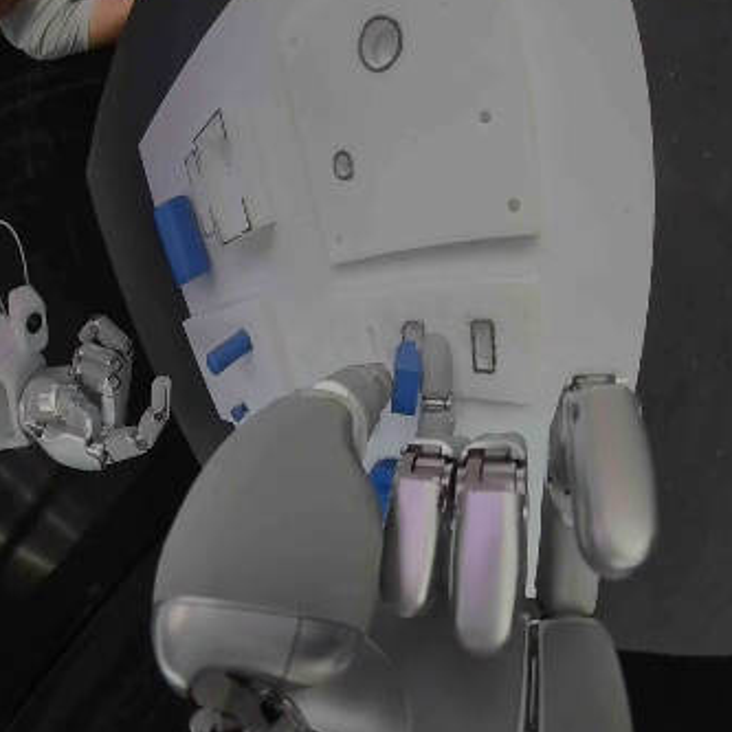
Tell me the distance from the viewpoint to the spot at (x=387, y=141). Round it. Roughly 5 in.
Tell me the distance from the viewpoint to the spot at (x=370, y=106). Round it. Roughly 5 in.
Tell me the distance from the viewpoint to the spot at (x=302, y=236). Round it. Roughly 7 in.
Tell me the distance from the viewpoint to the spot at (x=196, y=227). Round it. Roughly 9 in.
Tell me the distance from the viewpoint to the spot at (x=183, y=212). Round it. Roughly 9 in.
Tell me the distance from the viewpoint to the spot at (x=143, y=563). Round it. Roughly 26 in.
